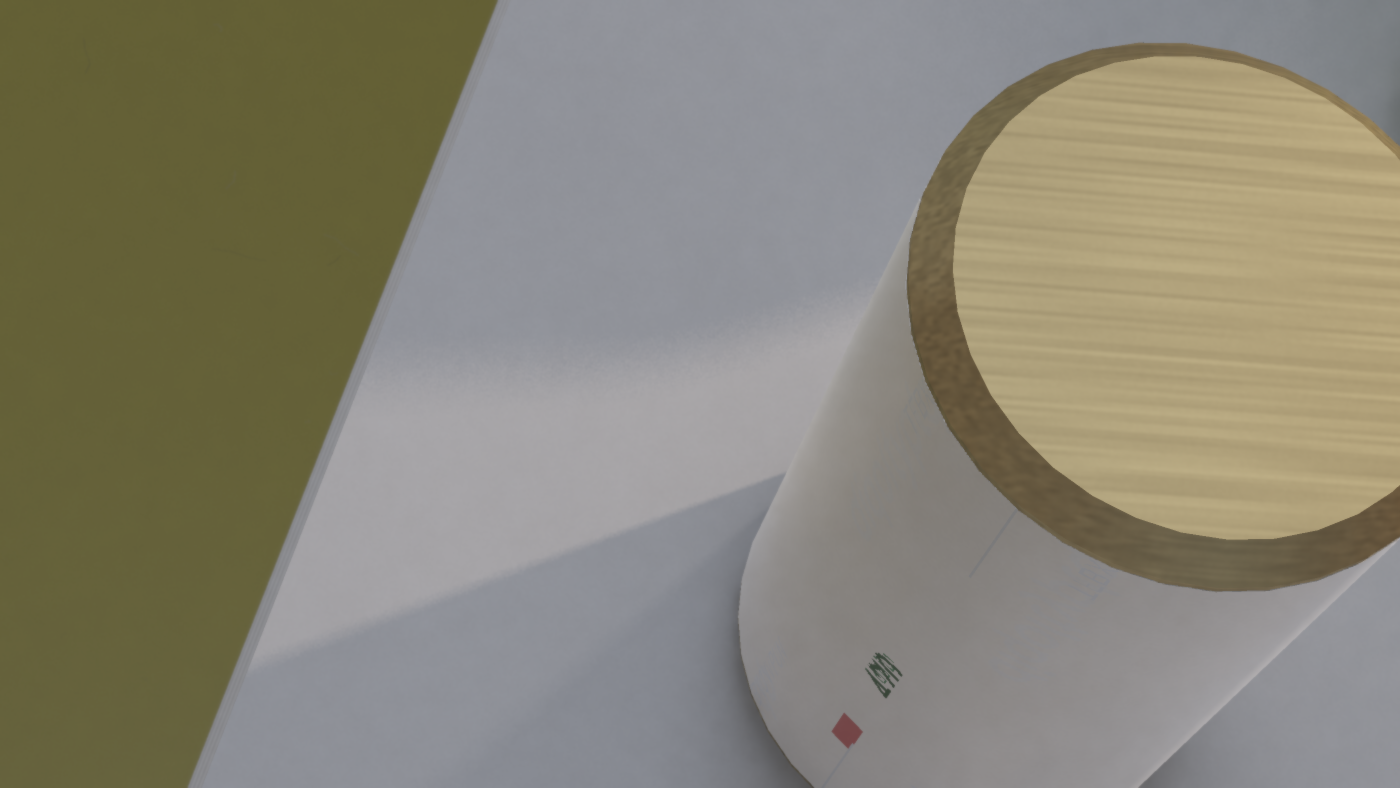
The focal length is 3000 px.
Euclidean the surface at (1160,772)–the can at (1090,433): 13.0 centimetres.
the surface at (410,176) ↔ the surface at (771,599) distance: 83.9 centimetres.
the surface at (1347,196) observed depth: 33.4 centimetres.
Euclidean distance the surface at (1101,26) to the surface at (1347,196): 15.4 centimetres.
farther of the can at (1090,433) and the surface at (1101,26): The surface at (1101,26).
